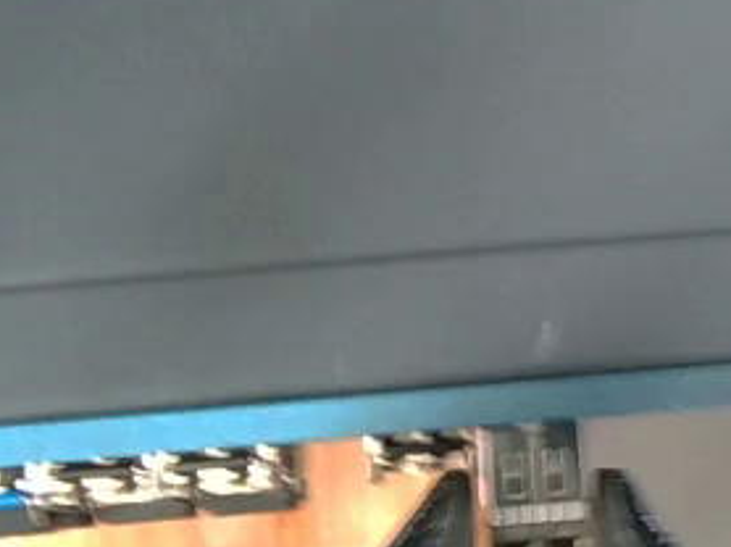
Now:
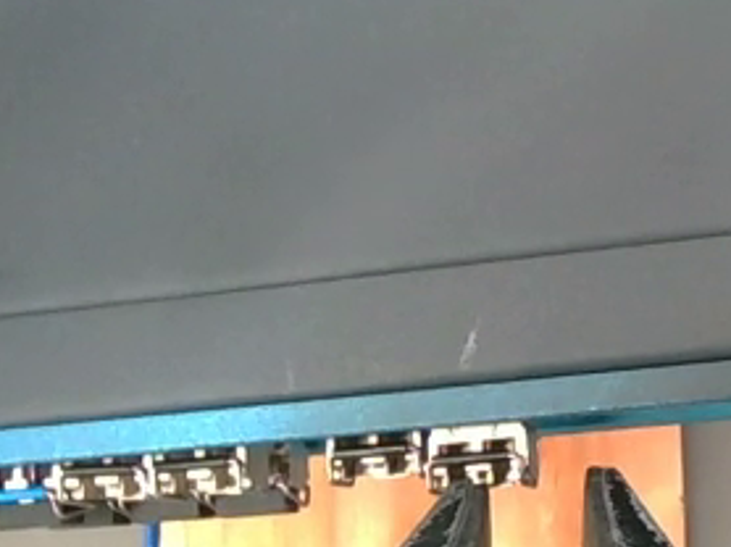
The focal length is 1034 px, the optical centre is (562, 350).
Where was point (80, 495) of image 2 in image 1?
[66, 500]
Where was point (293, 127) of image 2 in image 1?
[329, 87]
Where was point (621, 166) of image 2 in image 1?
[698, 151]
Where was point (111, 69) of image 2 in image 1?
[100, 4]
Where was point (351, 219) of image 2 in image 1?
[402, 194]
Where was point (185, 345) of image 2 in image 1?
[210, 332]
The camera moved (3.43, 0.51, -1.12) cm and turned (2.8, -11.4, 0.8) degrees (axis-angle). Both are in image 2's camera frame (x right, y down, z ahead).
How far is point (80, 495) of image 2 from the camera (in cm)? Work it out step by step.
Same point in image 1: (66, 500)
Lens distortion: small
Corrected for the turn = (66, 500) rotated by (-2.8, 11.4, -0.8) degrees = (299, 545)
Shift in x = 299 - 80 = 219 px
Pixels from centre = 299 - 562 = -263 px
Depth = (focal length * move right - pixels from centre * move ahead) / shift = (1034 * 3.43 - (-263) * (-1.12)) / 219 = (3546.62 - 294.56) / 219 = 3252.06 / 219 = 14.8 cm
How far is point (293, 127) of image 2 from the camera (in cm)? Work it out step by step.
Same point in image 1: (329, 87)
Lens distortion: small
Corrected for the turn = (329, 87) rotated by (-2.8, 11.4, -0.8) degrees = (537, 148)
Shift in x = 537 - 293 = 244 px
Pixels from centre = 537 - 562 = -25 px
Depth = (focal length * move right - pixels from centre * move ahead) / shift = (1034 * 3.43 - (-25) * (-1.12)) / 244 = (3546.62 - 28) / 244 = 3518.62 / 244 = 14.4 cm
